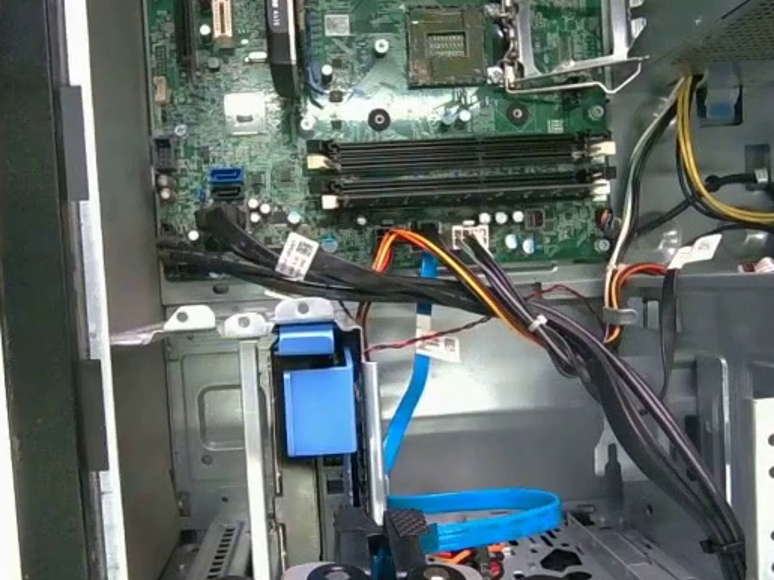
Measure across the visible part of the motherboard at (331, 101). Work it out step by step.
Actual size ≈ 24.4 cm
Edges: (152, 101), (606, 101)
Apparent size = 606 − 152 = 454 px
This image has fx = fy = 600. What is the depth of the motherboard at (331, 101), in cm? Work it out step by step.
Distance = focal length × actual size ÷ apparent size = 600 × 24.4 ÷ 454 = 32.2 cm
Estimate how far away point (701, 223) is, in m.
0.334
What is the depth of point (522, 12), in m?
0.313
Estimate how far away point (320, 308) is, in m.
0.179
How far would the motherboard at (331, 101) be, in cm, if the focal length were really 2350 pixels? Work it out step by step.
Distance = focal length × actual size ÷ apparent size = 2350 × 24.4 ÷ 454 = 126.3 cm
